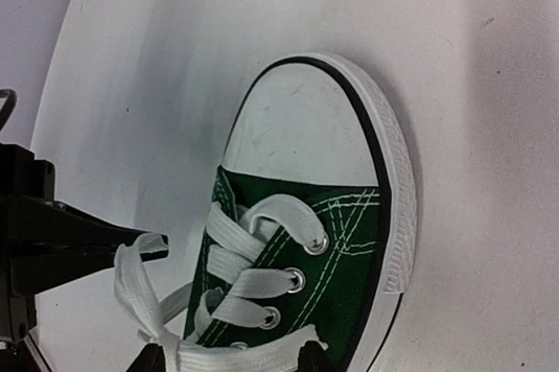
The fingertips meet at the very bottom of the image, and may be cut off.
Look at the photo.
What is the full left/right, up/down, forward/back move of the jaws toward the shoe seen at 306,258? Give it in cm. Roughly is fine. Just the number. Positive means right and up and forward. +2, +1, +4
